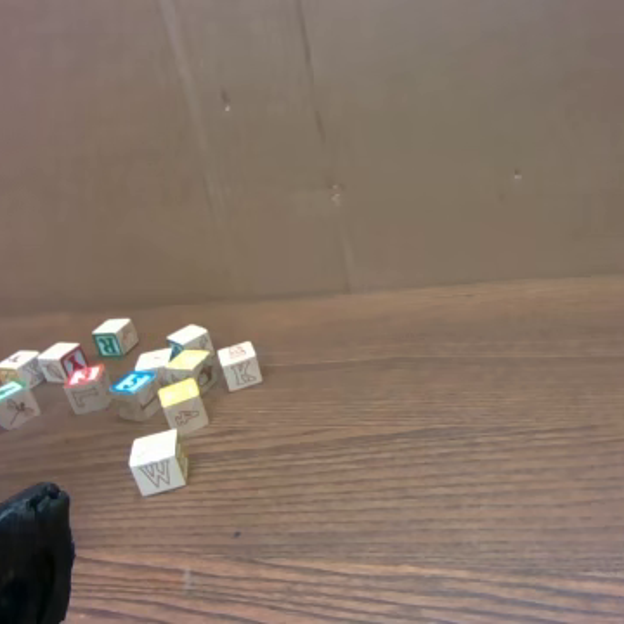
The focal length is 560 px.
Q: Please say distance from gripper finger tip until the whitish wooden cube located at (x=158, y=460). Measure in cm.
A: 32.4 centimeters.
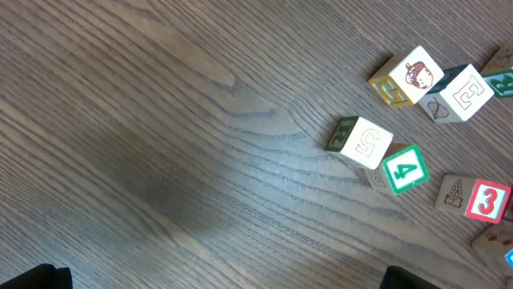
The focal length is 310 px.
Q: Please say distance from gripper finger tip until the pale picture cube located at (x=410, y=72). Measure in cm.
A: 21.9 centimeters.
